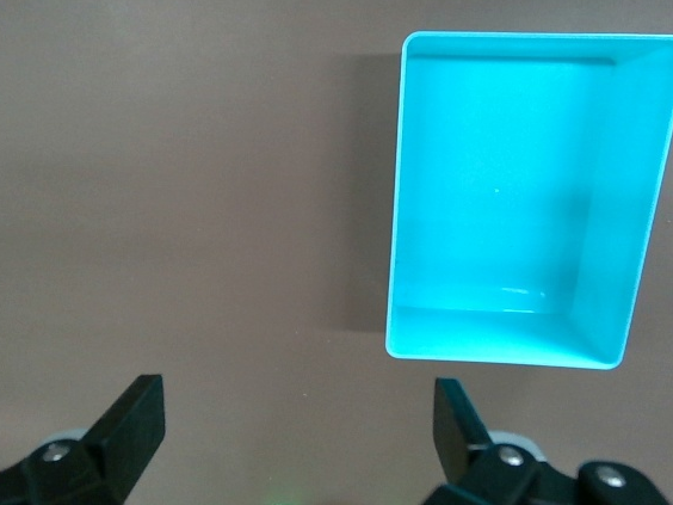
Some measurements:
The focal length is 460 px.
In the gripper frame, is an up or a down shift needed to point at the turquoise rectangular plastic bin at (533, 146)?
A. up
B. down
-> A
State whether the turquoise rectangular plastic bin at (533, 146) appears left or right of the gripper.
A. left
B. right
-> B
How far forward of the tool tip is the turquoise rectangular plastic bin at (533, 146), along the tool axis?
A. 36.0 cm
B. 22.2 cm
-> A
